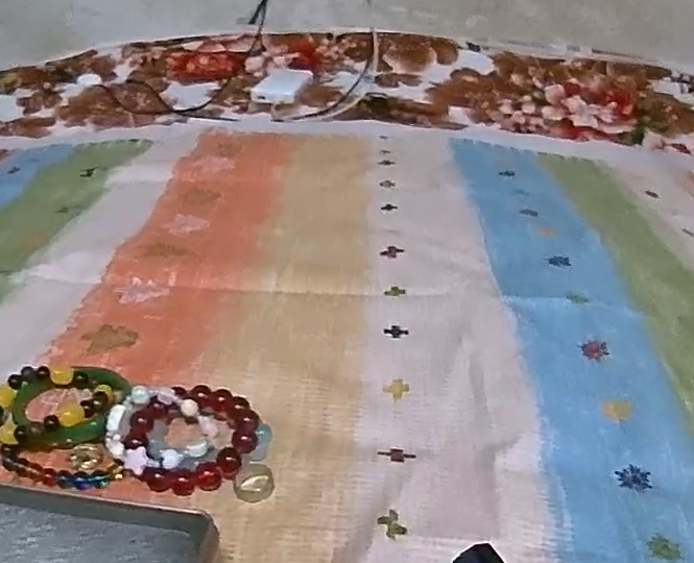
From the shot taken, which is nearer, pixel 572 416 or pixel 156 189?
pixel 572 416

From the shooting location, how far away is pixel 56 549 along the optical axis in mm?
214

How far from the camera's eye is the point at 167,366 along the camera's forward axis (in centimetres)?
39.1

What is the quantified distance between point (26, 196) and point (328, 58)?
60.9cm

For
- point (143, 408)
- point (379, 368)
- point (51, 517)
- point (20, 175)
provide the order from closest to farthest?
point (51, 517) < point (143, 408) < point (379, 368) < point (20, 175)

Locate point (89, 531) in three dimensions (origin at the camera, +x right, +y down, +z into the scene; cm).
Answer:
(-9.3, 9.1, 20.8)

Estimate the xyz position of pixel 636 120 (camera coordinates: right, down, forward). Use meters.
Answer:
(0.471, -0.268, 0.939)

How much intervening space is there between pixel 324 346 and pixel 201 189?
0.315 metres

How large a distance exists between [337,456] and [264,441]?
41 mm

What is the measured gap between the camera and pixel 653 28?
3.485 ft

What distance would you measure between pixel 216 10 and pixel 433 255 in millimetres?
821

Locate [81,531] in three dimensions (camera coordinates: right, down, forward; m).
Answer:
(-0.096, 0.091, 0.209)

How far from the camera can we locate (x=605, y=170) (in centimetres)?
78.0

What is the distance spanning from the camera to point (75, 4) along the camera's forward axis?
1.114m

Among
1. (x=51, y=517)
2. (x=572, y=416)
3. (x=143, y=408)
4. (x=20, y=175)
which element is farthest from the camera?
(x=20, y=175)

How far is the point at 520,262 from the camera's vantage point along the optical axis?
53.4 centimetres

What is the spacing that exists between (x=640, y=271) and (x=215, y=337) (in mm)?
374

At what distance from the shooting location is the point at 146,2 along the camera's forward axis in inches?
43.94

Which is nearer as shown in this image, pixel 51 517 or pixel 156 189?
pixel 51 517

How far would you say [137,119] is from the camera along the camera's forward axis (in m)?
0.920

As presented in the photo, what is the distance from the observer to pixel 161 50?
1119 millimetres

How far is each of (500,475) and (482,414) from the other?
51mm
